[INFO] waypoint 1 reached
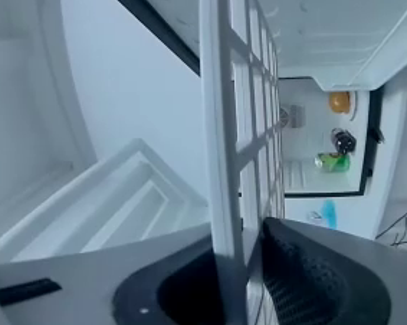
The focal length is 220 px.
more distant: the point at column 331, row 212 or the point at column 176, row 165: the point at column 176, row 165
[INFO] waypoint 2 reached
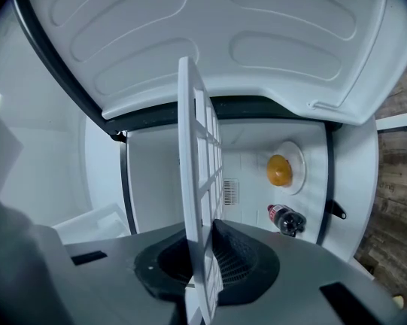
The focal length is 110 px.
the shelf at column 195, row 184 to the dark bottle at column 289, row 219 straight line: 27.8 centimetres
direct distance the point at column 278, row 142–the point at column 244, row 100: 24.1 centimetres
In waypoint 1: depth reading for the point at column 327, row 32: 25.0 centimetres
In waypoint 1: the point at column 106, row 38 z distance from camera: 118.9 centimetres
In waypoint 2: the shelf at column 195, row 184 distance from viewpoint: 6.9 centimetres
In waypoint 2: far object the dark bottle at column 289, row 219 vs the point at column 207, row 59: the dark bottle at column 289, row 219
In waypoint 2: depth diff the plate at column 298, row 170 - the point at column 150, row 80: 12.2 centimetres
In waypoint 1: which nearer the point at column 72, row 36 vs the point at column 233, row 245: the point at column 233, row 245
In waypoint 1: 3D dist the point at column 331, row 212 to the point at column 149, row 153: 119.9 centimetres
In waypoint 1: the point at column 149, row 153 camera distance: 151.1 centimetres
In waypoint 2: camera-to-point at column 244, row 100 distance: 11.6 centimetres
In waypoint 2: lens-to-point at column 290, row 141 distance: 25.3 centimetres
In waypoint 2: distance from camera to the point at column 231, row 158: 38.7 centimetres
